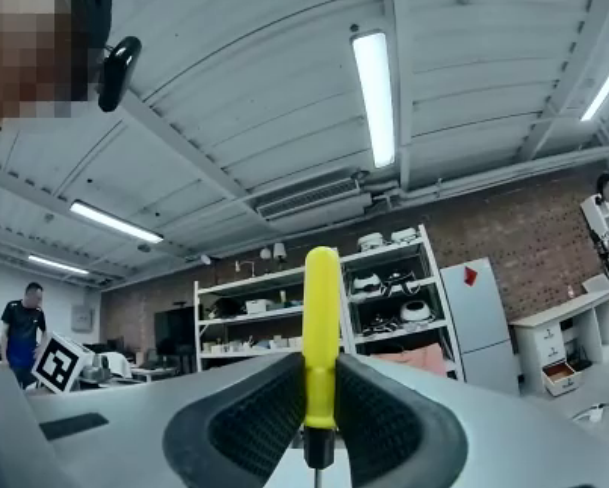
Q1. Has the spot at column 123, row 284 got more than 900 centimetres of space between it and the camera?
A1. No.

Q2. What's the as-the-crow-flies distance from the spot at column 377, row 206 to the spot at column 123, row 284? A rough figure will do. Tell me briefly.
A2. Looks like 607 centimetres.

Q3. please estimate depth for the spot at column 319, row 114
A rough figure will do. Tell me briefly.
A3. Maybe 187 centimetres.

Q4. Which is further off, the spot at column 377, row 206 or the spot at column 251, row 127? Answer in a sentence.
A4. The spot at column 377, row 206 sits farther back.

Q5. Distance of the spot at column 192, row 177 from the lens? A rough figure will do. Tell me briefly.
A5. About 244 centimetres from the camera.

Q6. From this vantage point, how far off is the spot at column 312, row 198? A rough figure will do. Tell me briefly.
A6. 270 centimetres.

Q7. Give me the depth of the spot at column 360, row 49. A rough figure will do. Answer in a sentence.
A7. The camera is 103 centimetres from the spot at column 360, row 49.

